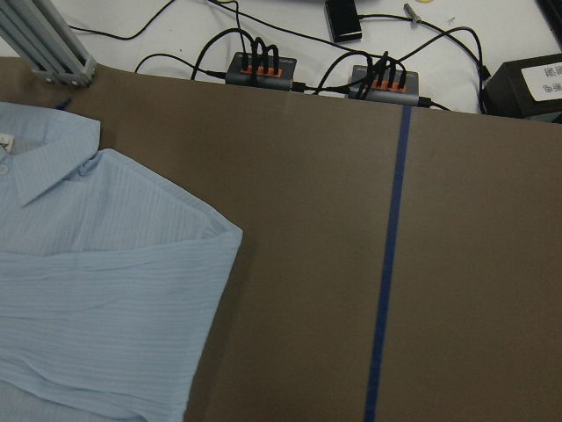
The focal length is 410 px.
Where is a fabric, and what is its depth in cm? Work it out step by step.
Position in the image: (116, 259)
Endpoints: (54, 402), (124, 156)
Span in the image = sqrt((124 - 54)**2 + (402 - 156)**2) = 256 px
True span ~ 25.8 cm
Distance from the camera = focal length * true span / span in the image = 410 * 25.8 / 256 = 41.3 cm
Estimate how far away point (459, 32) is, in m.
0.61
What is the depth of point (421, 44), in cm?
60.8
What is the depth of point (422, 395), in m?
0.38
